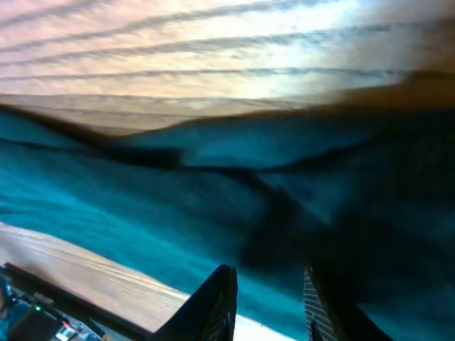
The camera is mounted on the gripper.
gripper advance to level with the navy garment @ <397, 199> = 1.1 centimeters
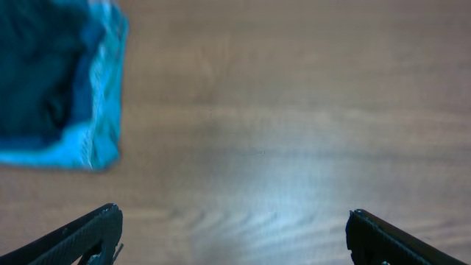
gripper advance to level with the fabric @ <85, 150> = 20.2 centimeters
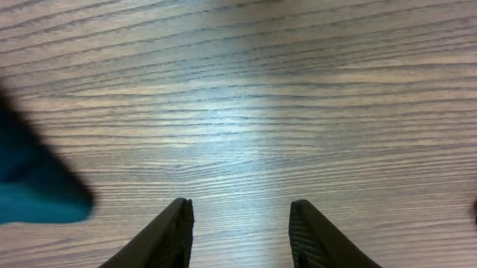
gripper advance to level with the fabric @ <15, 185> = 10.7 centimeters
